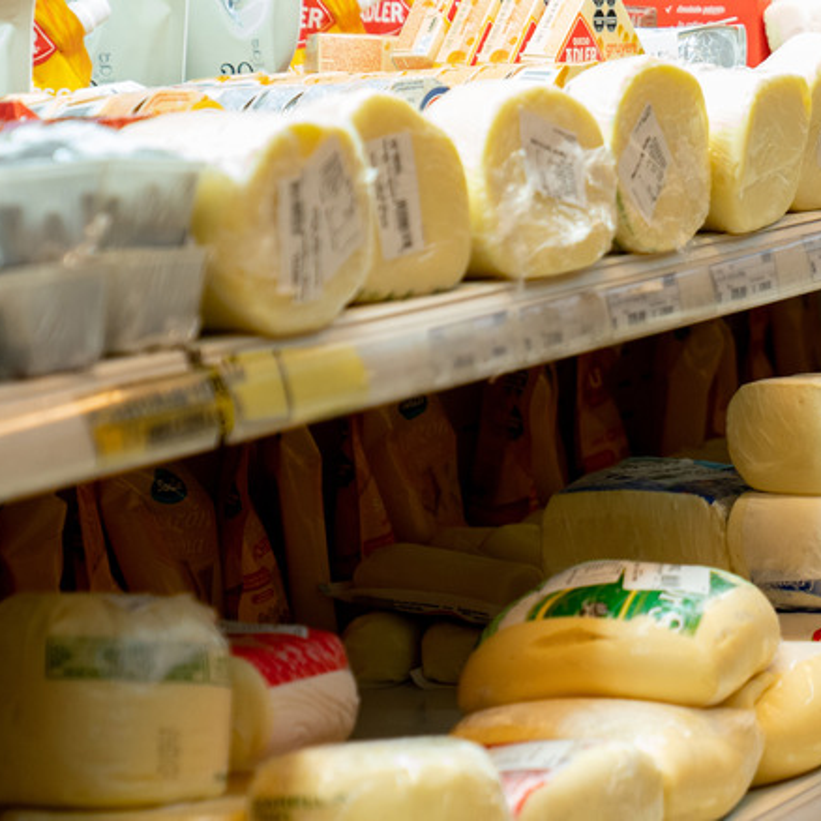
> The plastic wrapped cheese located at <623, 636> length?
Roughly 0.5 feet at its longest.
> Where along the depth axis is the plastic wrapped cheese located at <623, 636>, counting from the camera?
4.0 feet from the camera.
